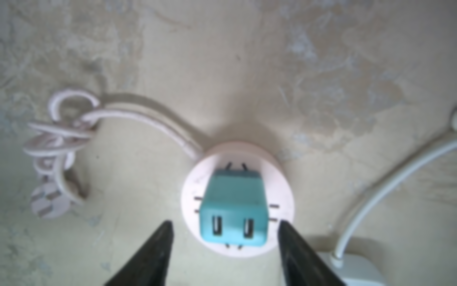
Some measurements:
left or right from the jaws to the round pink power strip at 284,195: right
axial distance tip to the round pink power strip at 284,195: 4 cm
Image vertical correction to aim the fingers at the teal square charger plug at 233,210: up
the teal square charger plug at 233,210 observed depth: 9 cm
